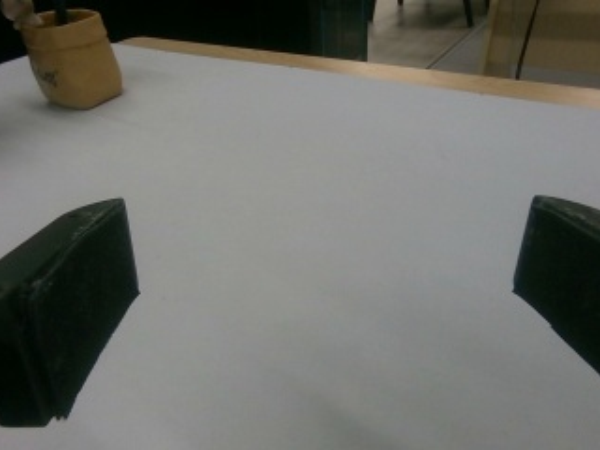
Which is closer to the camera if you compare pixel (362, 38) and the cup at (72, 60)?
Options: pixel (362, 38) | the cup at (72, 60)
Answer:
the cup at (72, 60)
